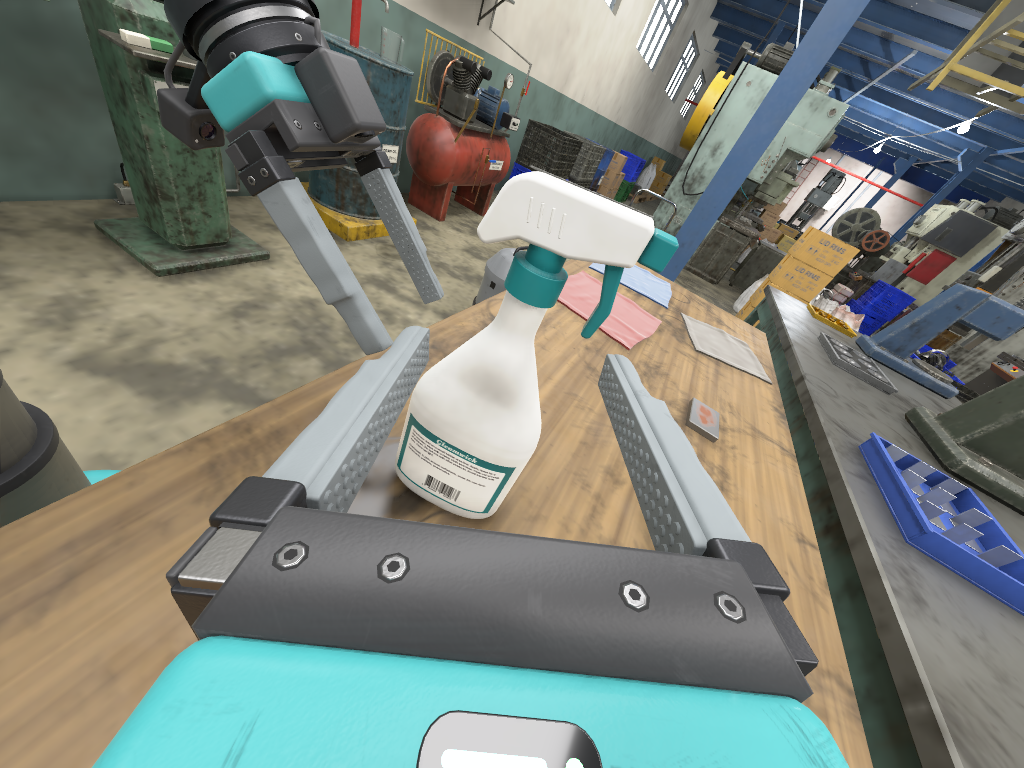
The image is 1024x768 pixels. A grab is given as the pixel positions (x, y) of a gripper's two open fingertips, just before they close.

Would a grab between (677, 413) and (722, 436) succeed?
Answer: Yes

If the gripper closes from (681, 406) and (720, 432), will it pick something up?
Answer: Yes

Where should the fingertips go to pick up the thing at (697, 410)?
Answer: [[679, 406], [721, 437]]

